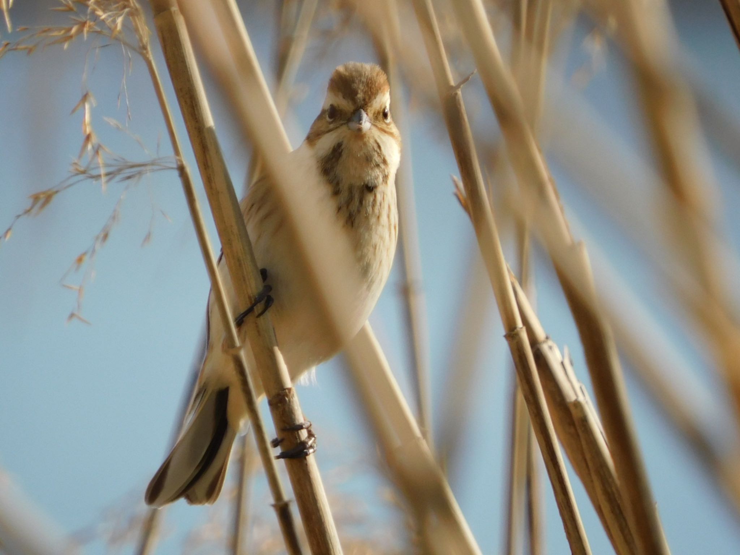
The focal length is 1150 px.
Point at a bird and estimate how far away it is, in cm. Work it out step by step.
Pixel: (303, 343)
Edges: (170, 502), (384, 73)
Span in the image = √((384 − 170)² + (502 − 73)²) = 479 px
Actual span ≈ 14.0 cm
Depth = focal length × actual span / span in the image = 1150 × 14.0 / 479 = 33.6 cm
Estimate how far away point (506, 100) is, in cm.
24.2
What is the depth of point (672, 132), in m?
0.232
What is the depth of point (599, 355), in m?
0.232
